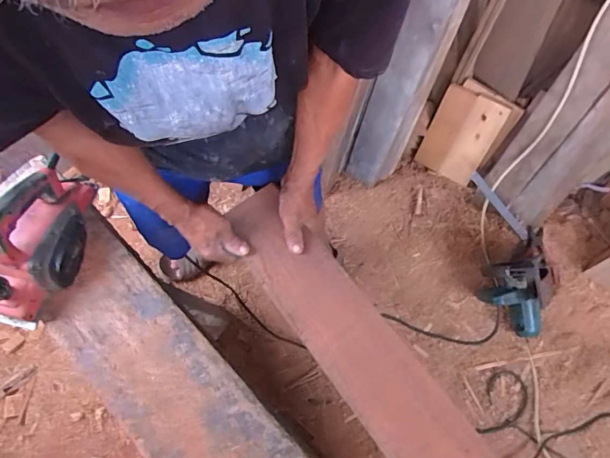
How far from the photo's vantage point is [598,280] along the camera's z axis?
126.6 centimetres

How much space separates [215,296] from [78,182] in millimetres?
565

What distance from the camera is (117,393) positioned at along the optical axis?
68.9 cm

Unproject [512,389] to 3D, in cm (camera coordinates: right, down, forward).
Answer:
(57.6, 44.6, 118.4)

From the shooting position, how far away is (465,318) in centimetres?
127.0

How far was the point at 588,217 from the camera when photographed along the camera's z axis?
1.37 meters

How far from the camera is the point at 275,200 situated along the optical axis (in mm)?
753

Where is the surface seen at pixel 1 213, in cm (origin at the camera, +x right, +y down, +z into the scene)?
(-46.0, -2.3, 64.7)

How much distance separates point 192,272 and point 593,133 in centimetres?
119.1

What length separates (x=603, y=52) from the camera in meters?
1.05

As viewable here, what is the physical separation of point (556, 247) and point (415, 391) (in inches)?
37.73

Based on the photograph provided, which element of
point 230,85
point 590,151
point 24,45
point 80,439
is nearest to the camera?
point 24,45

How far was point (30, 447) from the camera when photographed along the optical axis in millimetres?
950

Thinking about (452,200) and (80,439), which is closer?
(80,439)

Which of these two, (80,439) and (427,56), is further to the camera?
(427,56)

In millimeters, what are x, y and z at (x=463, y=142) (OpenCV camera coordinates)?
(511, -279, 1373)

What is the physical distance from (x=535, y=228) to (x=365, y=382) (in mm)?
982

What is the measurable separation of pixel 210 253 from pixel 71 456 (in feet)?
1.91

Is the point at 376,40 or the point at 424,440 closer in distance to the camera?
the point at 376,40

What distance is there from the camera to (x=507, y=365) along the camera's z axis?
3.947 ft

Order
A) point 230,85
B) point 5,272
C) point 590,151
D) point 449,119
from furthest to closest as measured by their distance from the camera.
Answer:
1. point 449,119
2. point 590,151
3. point 5,272
4. point 230,85

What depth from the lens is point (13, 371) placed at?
3.487 feet

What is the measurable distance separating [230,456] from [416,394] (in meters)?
0.29
